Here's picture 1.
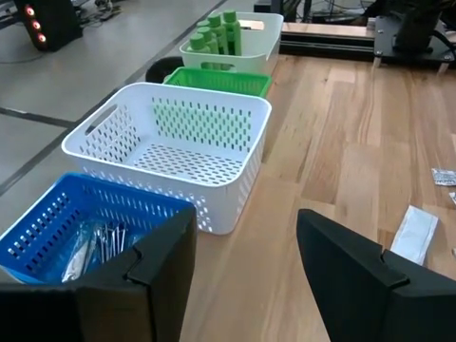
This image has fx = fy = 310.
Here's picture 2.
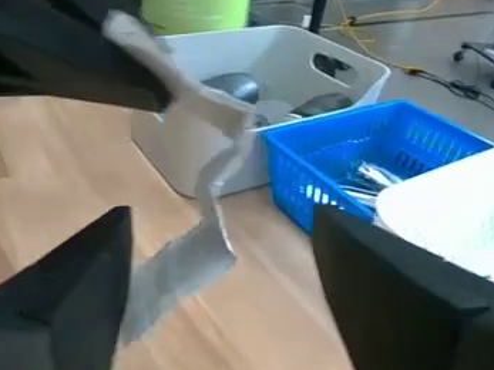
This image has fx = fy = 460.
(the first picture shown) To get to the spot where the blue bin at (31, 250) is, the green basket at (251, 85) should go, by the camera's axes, 225 mm left, 205 mm down and 168 mm back.
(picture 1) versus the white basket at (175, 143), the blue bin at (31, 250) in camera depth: closer
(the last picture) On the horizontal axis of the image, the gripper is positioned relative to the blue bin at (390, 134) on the left.
